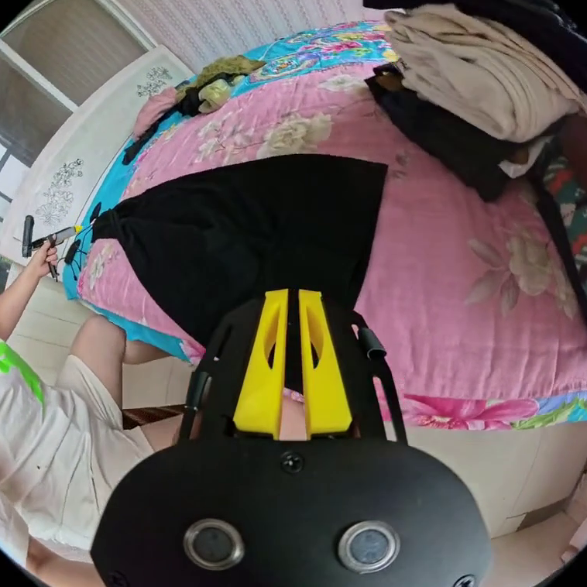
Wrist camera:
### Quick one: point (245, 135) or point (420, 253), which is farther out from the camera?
point (245, 135)

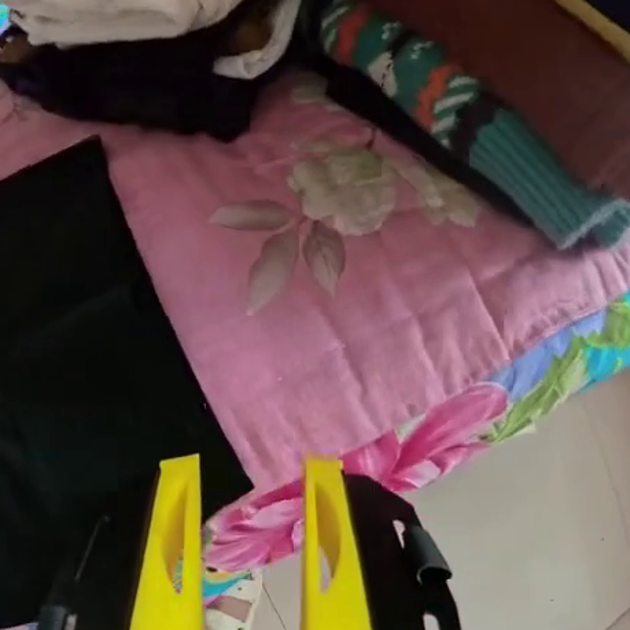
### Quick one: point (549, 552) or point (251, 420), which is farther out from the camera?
point (549, 552)

